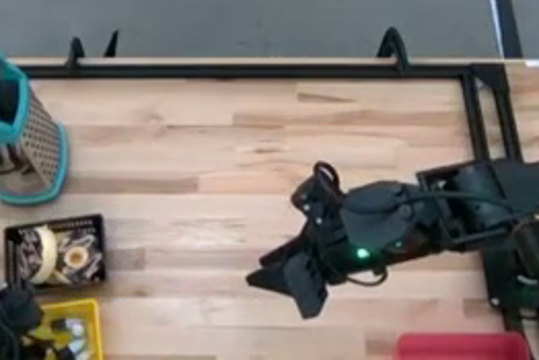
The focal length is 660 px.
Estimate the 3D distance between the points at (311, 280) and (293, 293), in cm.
2.2
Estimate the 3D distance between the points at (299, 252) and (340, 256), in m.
0.05
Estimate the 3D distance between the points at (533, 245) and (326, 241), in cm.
38.9
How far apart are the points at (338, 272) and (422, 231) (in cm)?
11.8
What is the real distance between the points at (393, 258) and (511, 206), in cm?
11.9
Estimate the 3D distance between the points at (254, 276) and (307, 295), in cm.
10.5
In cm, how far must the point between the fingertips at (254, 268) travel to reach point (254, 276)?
2.9
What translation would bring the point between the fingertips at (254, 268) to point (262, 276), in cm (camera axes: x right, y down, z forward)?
0.7, 0.3, -3.6
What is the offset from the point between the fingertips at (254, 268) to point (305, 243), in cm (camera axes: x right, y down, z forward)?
5.7, -2.8, -0.4
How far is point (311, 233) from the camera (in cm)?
73.1
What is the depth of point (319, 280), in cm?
63.0
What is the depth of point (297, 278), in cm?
61.5
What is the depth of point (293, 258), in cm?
62.4
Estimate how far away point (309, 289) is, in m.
0.61
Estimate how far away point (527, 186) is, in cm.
60.8
